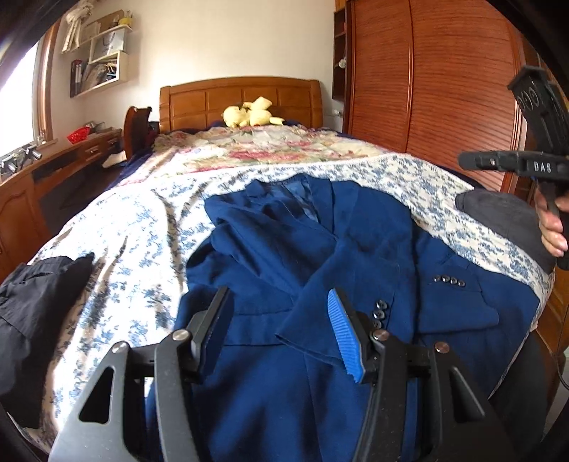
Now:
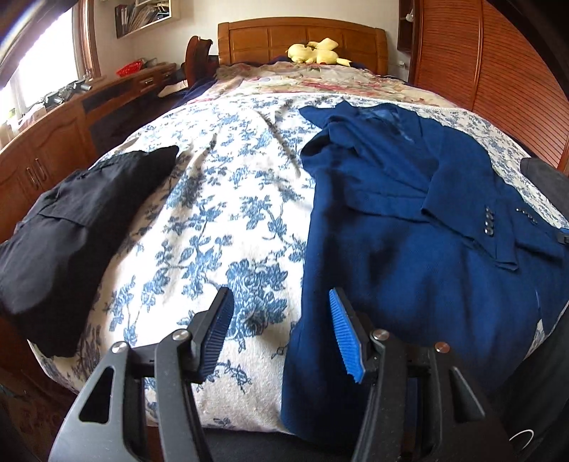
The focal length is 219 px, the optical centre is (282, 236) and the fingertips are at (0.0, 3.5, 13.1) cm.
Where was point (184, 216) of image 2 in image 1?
[90, 337]
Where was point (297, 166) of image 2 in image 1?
[181, 280]
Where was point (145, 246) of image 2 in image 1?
[67, 360]
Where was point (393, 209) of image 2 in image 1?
[248, 334]
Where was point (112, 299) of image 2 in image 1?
[53, 396]
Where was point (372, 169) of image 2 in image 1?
[249, 278]
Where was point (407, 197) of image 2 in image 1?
[272, 313]
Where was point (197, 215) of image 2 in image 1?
[99, 336]
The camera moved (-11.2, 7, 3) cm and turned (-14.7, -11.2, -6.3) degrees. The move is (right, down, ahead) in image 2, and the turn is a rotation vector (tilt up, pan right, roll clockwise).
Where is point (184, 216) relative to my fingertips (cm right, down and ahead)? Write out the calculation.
Match in image 1: (90, 337)
Lens distortion: too large to triangulate
Estimated depth ≈ 21.0 cm
Right of the camera ≈ -10.1 cm
Down from the camera ≈ -2.1 cm
From the fingertips = (right, down, depth) − fingertips = (-10.1, -2.1, 21.0) − (0.0, 3.5, 13.1) = (-10.1, -5.6, 7.9) cm
Between the fingers? no
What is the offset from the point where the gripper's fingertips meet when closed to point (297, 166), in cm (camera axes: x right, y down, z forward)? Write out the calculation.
Match in image 1: (181, 280)
Lens distortion: too large to triangulate
Estimated depth ≈ 29.9 cm
Right of the camera ≈ 2.1 cm
Down from the camera ≈ -9.9 cm
From the fingertips = (right, down, depth) − fingertips = (2.1, -9.9, 29.9) − (0.0, 3.5, 13.1) = (2.1, -13.4, 16.8) cm
Between the fingers? no
